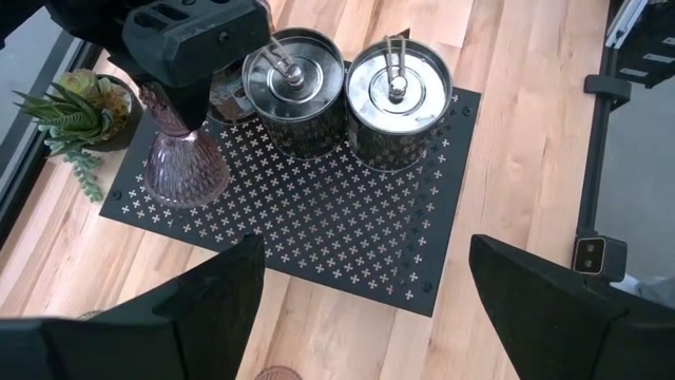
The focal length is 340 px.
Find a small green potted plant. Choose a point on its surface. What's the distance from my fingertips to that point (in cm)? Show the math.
Where the fingertips would meet: at (372, 253), depth ≈ 11.0 cm
Small green potted plant: at (88, 115), depth ≈ 39.3 cm
Ahead = object depth - fingertip depth = 39.3 - 11.0 = 28.3 cm
Right of the fingertips ≈ -30.4 cm
Down from the fingertips ≈ -10.9 cm
Distance = sqrt(ahead^2 + right^2 + down^2) = sqrt(28.3^2 + (-30.4)^2 + (-10.9)^2) = 42.9 cm
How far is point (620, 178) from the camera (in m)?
0.448
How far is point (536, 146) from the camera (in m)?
0.463
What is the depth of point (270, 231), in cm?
31.2
